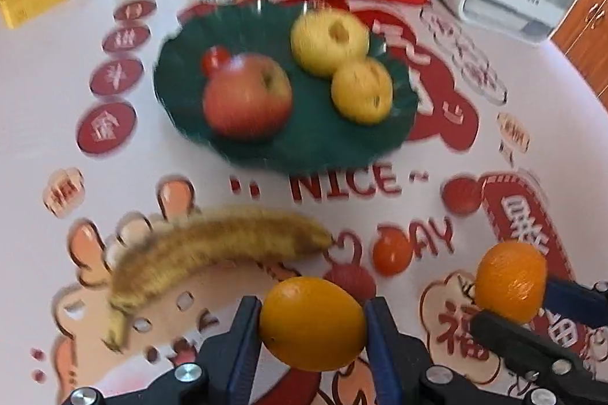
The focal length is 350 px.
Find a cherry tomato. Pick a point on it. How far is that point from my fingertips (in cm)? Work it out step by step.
Where the fingertips would meet: at (307, 310), depth: about 13.1 cm
Cherry tomato: at (391, 253), depth: about 23.2 cm
Forward = object depth - fingertip depth = 23.2 - 13.1 = 10.1 cm
Right of the fingertips: about 5.6 cm
Down from the fingertips: about -1.2 cm
Straight-line distance = sqrt(forward^2 + right^2 + down^2) = sqrt(10.1^2 + 5.6^2 + (-1.2)^2) = 11.6 cm
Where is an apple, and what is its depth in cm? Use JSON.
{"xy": [247, 102], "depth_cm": 22.6}
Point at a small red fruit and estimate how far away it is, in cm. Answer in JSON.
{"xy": [461, 193], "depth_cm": 26.9}
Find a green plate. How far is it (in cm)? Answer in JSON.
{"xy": [317, 138], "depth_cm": 28.4}
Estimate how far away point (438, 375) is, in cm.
7.6
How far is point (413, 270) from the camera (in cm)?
25.3
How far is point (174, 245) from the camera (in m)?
0.190
